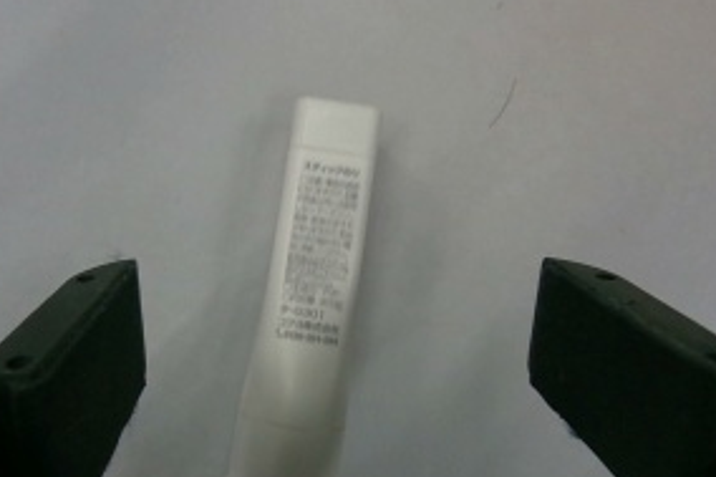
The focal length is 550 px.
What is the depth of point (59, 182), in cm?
13.6
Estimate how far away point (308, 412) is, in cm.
11.3
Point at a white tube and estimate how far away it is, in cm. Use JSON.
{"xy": [303, 316], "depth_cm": 11.5}
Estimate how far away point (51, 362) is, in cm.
6.7
